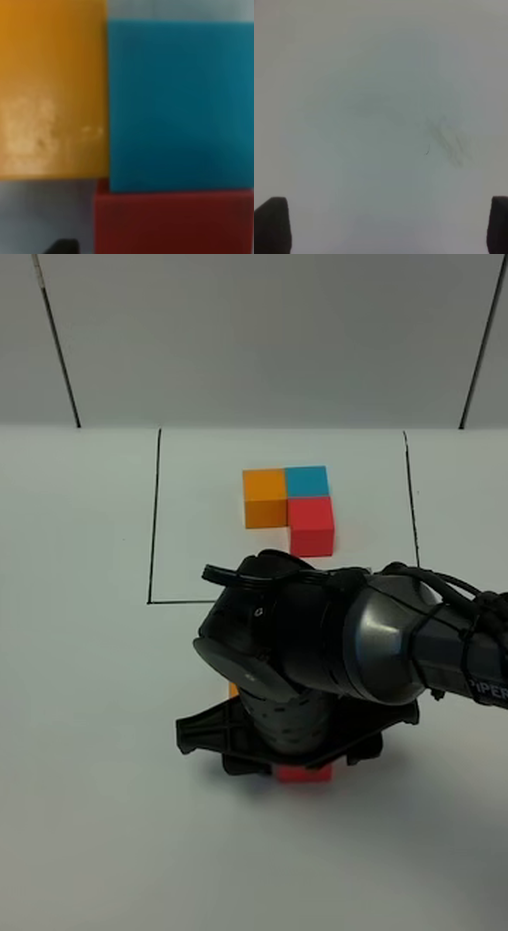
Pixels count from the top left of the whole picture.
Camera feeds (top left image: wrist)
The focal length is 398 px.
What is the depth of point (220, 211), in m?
0.101
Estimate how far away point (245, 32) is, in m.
0.092
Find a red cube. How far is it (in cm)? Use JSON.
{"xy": [172, 248], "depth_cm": 10.2}
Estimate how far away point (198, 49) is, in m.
0.091
